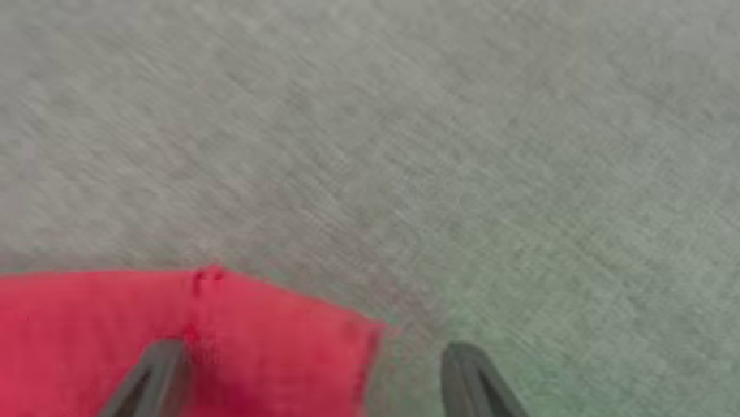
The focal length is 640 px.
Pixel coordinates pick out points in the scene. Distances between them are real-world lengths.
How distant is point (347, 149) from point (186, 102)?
0.04 meters

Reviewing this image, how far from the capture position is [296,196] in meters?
0.13

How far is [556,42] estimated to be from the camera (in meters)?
0.15

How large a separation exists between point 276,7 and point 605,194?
0.08m

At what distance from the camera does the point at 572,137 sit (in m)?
0.14

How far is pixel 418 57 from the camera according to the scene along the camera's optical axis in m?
0.14

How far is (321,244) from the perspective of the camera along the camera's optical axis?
12.7 cm

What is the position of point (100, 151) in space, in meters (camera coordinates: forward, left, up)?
(0.127, 0.054, 0.011)

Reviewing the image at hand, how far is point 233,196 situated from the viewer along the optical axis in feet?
0.42

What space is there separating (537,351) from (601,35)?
0.249ft

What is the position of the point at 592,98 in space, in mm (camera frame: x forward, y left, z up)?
(149, -48, 24)

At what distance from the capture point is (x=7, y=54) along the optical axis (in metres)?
0.13

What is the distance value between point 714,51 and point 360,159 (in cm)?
9.0

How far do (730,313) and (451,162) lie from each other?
0.06 metres

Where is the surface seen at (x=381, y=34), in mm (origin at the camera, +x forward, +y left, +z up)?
(146, -2, 38)

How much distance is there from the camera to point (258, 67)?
138mm

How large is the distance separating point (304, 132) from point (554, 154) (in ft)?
0.17

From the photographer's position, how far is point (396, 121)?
0.14 metres
